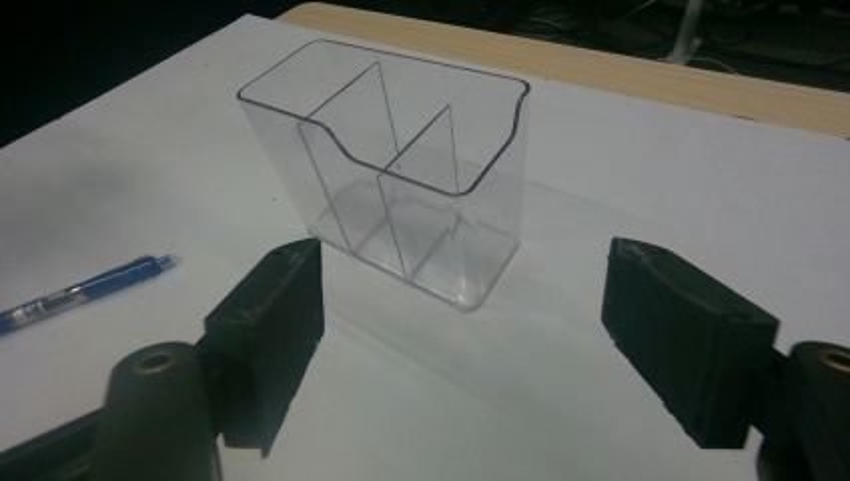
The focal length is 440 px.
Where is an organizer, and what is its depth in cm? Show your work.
Location: (391, 131)
Edge pixels: (264, 148), (522, 200)
Apparent size = sqrt((522 - 264)**2 + (200 - 148)**2) = 263 px
Real size ~ 13.3 cm
Depth = focal length * real size / apparent size = 440 * 13.3 / 263 = 22.3 cm
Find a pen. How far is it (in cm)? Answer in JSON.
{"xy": [145, 267], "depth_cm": 26.7}
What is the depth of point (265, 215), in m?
0.296
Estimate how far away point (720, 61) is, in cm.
134.2
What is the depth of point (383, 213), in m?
0.201
